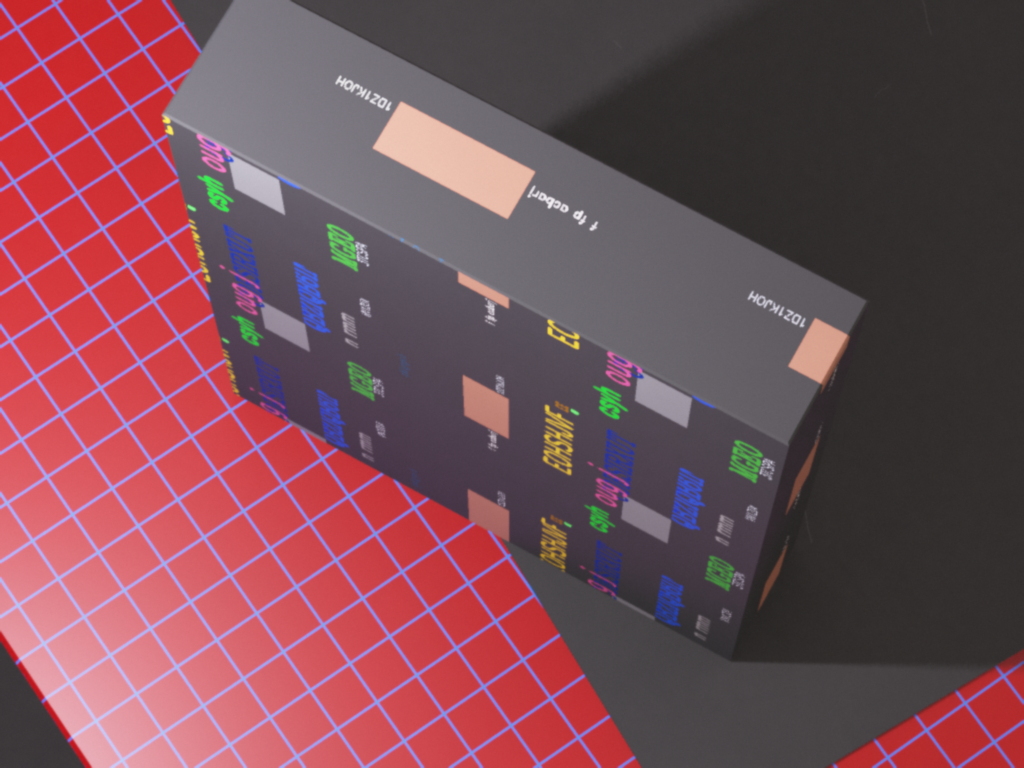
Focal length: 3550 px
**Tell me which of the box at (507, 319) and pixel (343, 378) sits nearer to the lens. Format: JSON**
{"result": "box at (507, 319)"}

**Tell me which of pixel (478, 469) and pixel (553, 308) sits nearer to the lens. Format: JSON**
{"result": "pixel (553, 308)"}

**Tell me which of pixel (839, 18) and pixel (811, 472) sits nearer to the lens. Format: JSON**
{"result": "pixel (811, 472)"}

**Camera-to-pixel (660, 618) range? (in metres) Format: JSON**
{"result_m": 1.33}

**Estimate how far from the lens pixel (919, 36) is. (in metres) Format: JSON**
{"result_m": 1.41}

